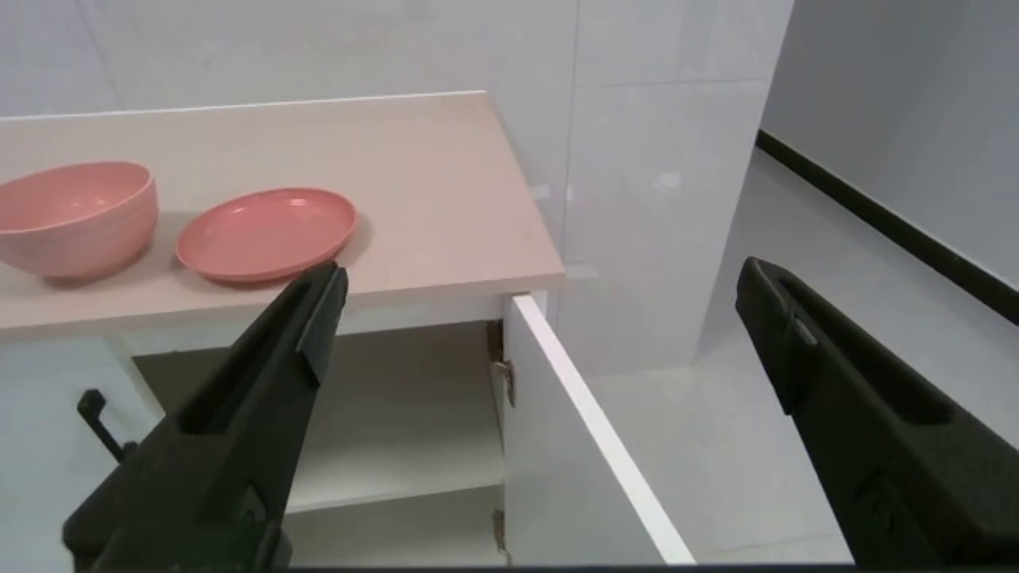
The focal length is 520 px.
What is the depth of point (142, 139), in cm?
78.7
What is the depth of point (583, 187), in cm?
112.4
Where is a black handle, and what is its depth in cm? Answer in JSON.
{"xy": [93, 400], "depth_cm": 50.1}
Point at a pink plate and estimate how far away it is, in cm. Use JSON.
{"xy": [274, 231], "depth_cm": 55.2}
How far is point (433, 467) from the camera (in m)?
0.73
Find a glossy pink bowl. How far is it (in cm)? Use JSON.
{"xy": [75, 193], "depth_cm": 52.8}
